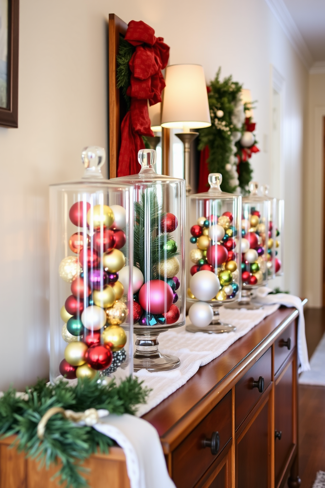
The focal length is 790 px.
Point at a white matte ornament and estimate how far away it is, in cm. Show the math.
Pixel: (204, 285)
Edge pixels: (194, 274), (215, 296)
Apparent size = √((215 − 194)² + (296 − 274)²) = 30 px
Actual size ≈ 8.6 cm
Distance = focal length × actual size / apparent size = 790 × 8.6 / 30 = 226.5 cm
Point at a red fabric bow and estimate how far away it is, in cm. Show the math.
Pixel: (141, 92)
Edge pixels: (129, 174), (149, 26)
Apparent size = √((149 − 129)² + (174 − 26)²) = 149 px
Actual size ≈ 40.7 cm
Distance = focal length × actual size / apparent size = 790 × 40.7 / 149 = 215.8 cm
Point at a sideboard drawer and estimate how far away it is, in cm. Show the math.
Pixel: (248, 387)
Edge pixels: (236, 428), (270, 347)
Apparent size = √((270 − 236)² + (428 − 347)²) = 88 px
Actual size ≈ 23.0 cm
Distance = focal length × actual size / apparent size = 790 × 23.0 / 88 = 206.5 cm
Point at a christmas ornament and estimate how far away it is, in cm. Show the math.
Pixel: (156, 296)
Edge pixels: (139, 294), (173, 298)
Apparent size = √((173 − 139)² + (298 − 294)²) = 34 px
Actual size ≈ 8.1 cm
Distance = focal length × actual size / apparent size = 790 × 8.1 / 34 = 188.2 cm
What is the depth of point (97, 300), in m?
1.651
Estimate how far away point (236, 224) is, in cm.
241.8
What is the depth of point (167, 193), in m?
1.958
